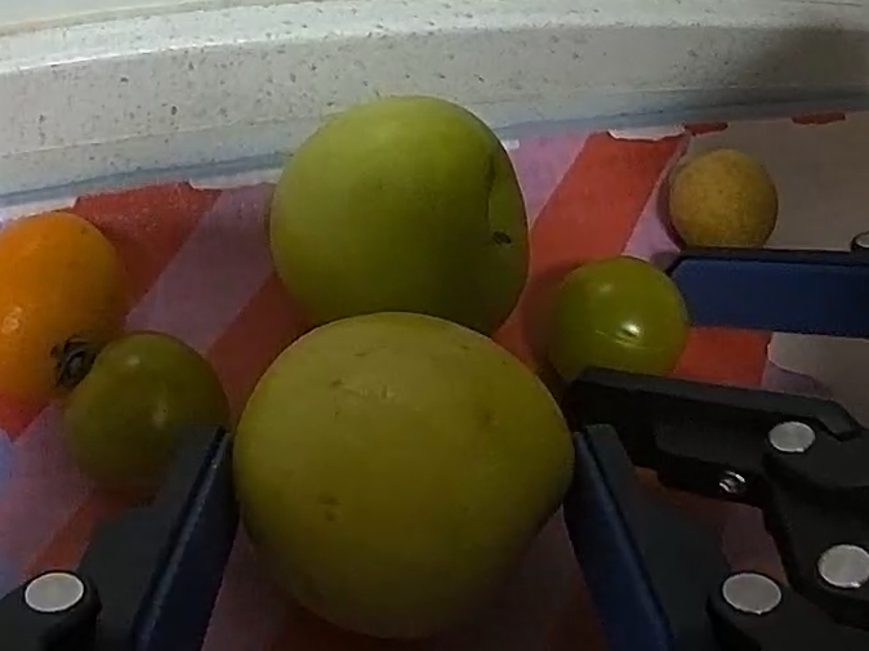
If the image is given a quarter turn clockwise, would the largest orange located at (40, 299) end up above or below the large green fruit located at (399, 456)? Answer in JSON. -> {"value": "above"}
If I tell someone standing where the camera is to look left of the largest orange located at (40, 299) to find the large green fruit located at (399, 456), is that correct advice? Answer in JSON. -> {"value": "no"}
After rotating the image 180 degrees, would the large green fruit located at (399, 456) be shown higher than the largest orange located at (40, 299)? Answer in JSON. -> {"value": "yes"}
